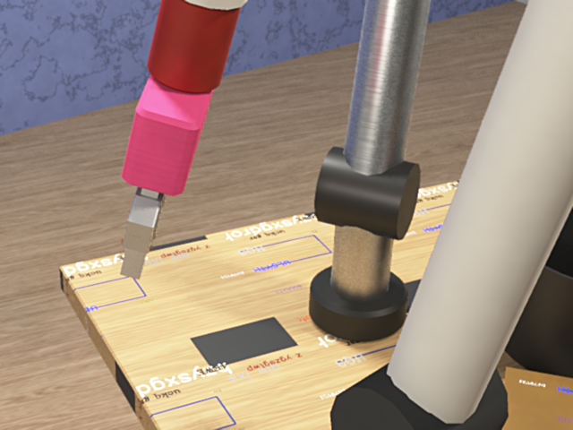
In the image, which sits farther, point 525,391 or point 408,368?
point 525,391

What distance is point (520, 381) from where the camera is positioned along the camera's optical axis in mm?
959

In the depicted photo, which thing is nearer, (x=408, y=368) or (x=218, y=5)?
(x=408, y=368)

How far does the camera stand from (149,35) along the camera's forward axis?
11.002ft

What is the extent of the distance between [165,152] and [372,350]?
0.37m

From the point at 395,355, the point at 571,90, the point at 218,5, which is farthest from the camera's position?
the point at 218,5

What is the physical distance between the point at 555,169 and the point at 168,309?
23.97 inches

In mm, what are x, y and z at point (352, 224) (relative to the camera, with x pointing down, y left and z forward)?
(9, -61, 1009)

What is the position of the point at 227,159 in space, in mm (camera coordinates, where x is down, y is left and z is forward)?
(-159, 167, 3089)

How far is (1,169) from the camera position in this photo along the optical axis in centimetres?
297.0

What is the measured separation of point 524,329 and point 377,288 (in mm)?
143

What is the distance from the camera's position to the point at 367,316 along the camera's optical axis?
40.77 inches

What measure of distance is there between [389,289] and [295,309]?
98mm

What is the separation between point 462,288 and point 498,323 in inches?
1.31

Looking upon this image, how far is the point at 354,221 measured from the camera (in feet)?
3.29

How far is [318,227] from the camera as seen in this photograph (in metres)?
1.24

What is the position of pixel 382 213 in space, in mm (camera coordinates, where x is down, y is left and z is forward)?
(-1, -87, 985)

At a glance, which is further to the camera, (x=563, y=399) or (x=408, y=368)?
(x=563, y=399)

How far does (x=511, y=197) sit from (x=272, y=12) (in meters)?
3.15

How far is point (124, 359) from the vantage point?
3.321ft

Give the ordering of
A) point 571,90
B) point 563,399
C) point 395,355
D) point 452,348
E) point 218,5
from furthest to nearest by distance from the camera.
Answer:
point 563,399 > point 218,5 > point 395,355 > point 452,348 > point 571,90

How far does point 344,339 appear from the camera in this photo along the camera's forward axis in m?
1.05

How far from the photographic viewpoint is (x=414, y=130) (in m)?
3.31
